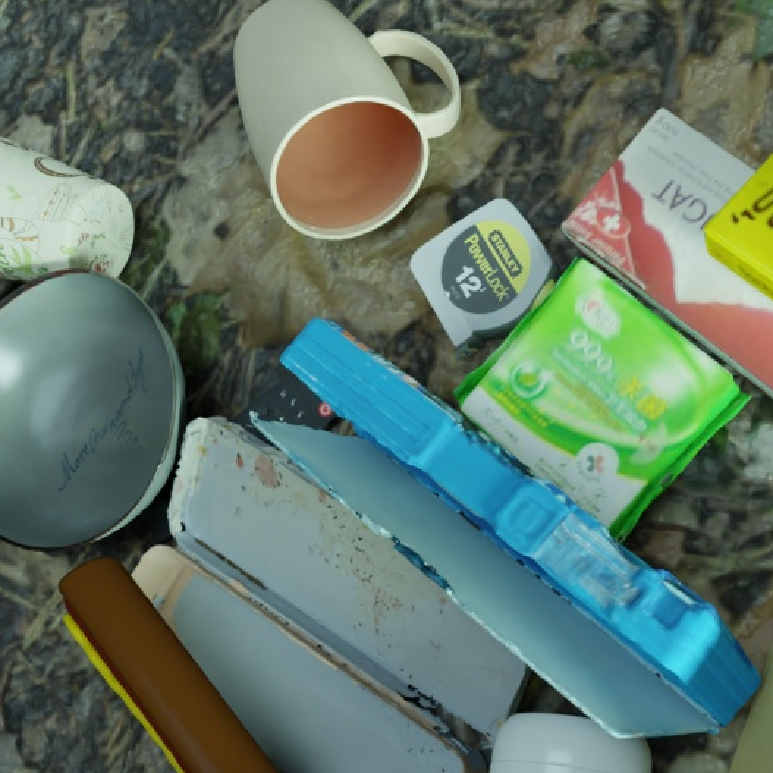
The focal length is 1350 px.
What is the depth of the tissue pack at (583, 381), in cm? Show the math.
Opposite edges: (517, 325), (684, 469)
Actual span parallel to the image plane: about 10.2 cm
Span in the image = sqrt((684 - 517)^2 + (469 - 325)^2) = 221 px
Distance = focal length * actual span / span in the image = 1350 * 10.2 / 221 = 62.3 cm
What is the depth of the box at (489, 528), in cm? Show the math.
Opposite edges: (280, 358), (739, 711)
Actual span parallel to the image plane: about 24.9 cm
Span in the image = sqrt((739 - 280)^2 + (711 - 358)^2) = 579 px
Distance = focal length * actual span / span in the image = 1350 * 24.9 / 579 = 58.1 cm
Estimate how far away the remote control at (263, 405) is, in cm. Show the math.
Opposite edges: (151, 542), (308, 387)
Actual span parallel to the image plane: about 11.5 cm
Span in the image = sqrt((308 - 151)^2 + (542 - 387)^2) = 221 px
Distance = focal length * actual span / span in the image = 1350 * 11.5 / 221 = 70.2 cm
